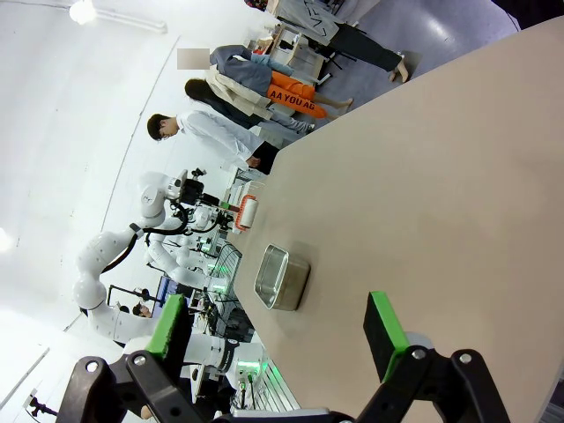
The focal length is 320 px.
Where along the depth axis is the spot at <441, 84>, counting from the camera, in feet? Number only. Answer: 1.4
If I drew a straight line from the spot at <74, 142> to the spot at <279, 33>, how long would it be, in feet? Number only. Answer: 9.9
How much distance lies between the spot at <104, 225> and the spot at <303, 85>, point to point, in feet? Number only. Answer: 10.1
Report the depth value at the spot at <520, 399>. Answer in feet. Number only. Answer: 0.6
